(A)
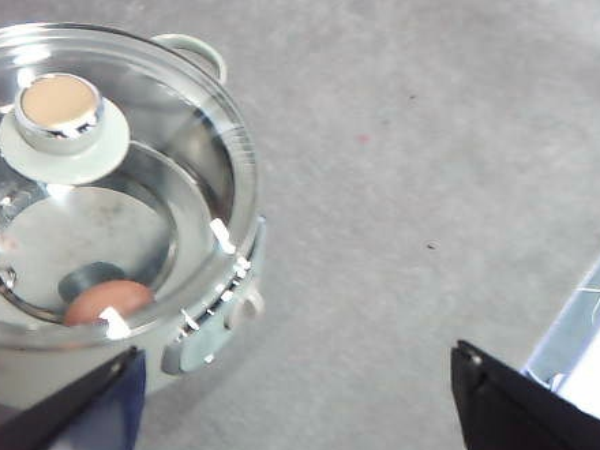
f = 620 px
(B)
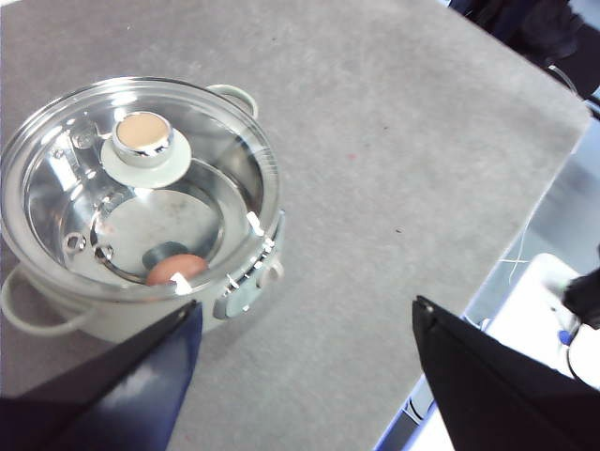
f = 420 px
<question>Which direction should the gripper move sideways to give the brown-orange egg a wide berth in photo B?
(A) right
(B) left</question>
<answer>(A) right</answer>
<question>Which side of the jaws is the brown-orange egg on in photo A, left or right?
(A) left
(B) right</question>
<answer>(A) left</answer>
